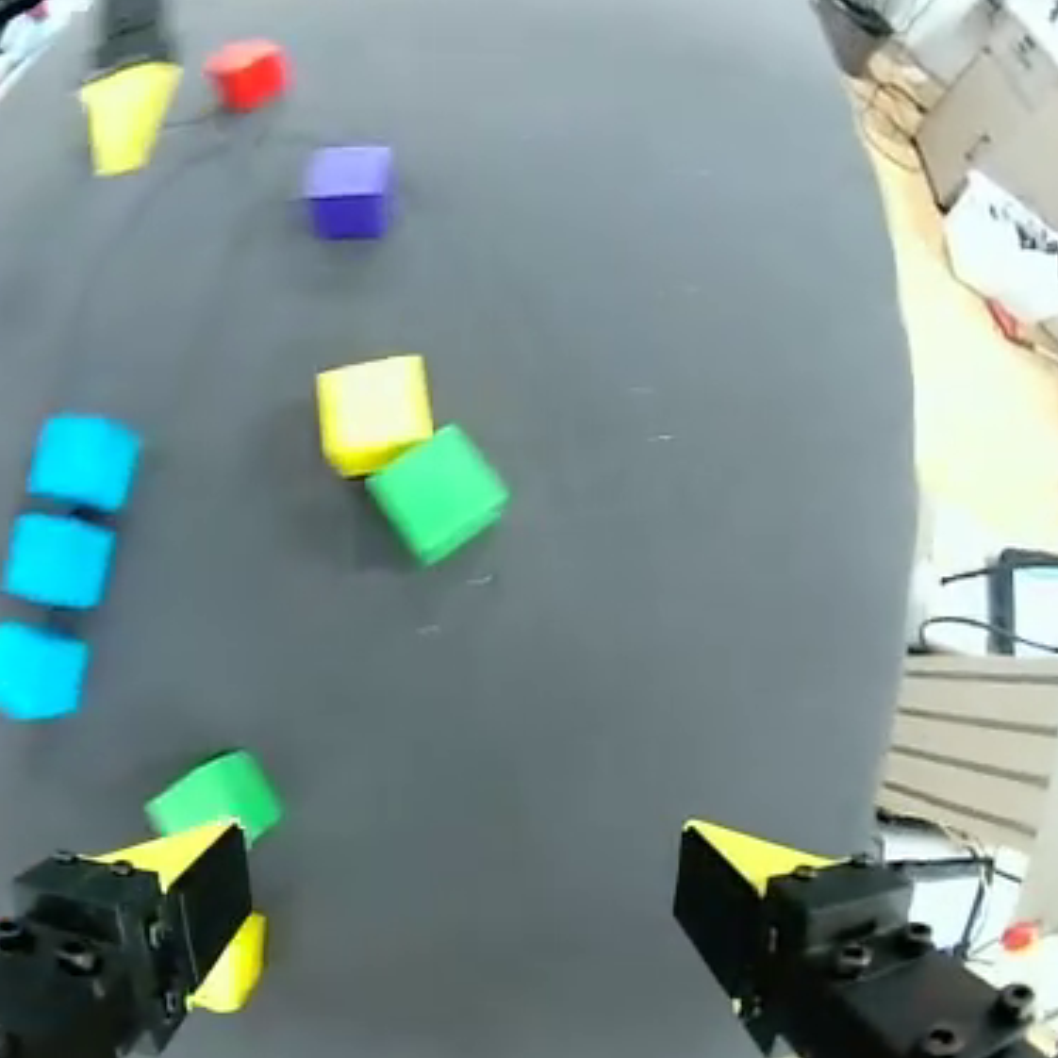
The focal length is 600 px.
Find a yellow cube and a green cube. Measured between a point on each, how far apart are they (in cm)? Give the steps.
Yellow cube: pixel (371, 403), depth ≈ 18.4 cm
Green cube: pixel (442, 493), depth ≈ 18.1 cm
Difference across the image ≈ 3.9 cm
Depth difference = 18.4 - 18.1 = 0.3 cm
Total distance = √(difference across the image² + depth difference²) = √(3.9² + 0.3²) = 3.9 cm
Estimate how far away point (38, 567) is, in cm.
18.5
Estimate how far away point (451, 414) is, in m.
0.213
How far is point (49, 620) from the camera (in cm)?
21.3
